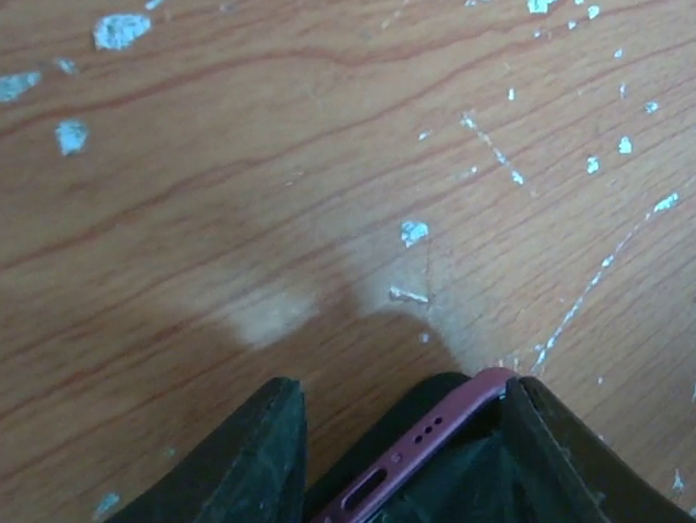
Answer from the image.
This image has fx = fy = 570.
To narrow the gap between the purple phone and the white fleck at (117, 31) by nudging only the white fleck, which side of the white fleck do you touch, right or left, in the camera's view?
a: left
b: right
a
Suppose a straight sweep across the picture passes the purple phone and then the white fleck. Does it end on the left or right side?
a: left
b: right
a
If your eyes travel up the frame, which of the purple phone or the white fleck is the final one they meet?
a: the purple phone
b: the white fleck
b
